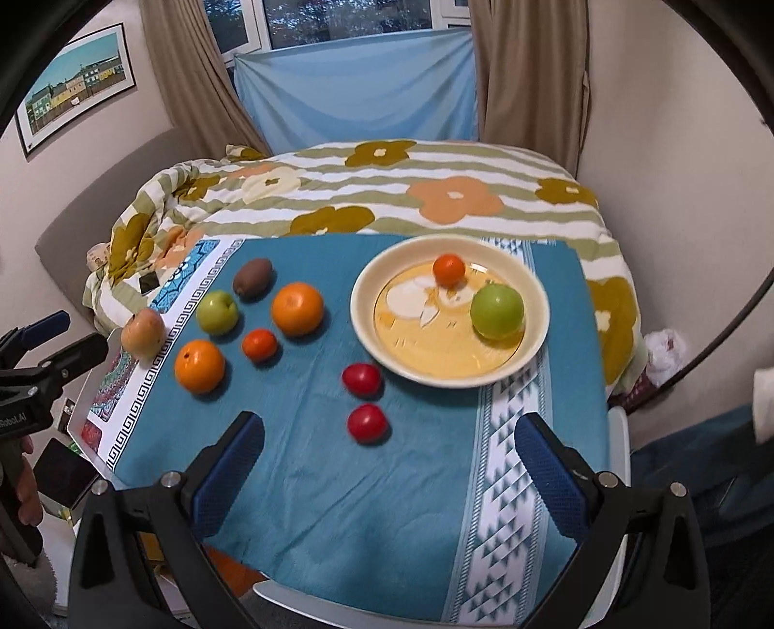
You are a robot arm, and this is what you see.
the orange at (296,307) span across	2.1 in
